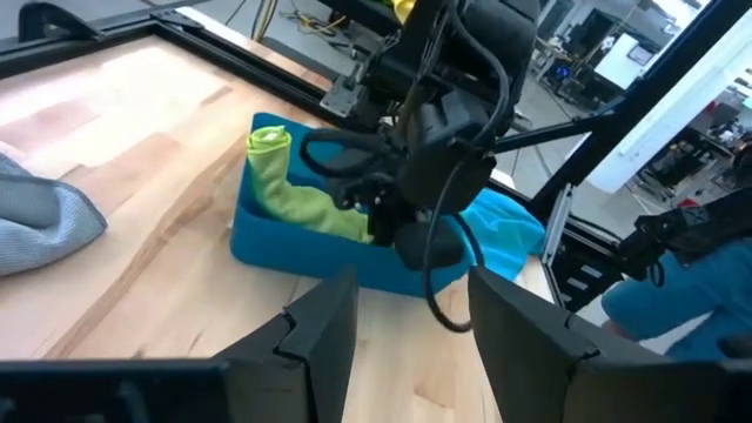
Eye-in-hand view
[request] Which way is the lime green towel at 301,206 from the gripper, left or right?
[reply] left
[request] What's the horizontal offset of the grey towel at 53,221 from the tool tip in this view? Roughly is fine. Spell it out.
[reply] twenty-five centimetres to the left
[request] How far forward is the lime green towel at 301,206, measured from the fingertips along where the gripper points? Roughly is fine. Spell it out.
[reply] twenty-five centimetres
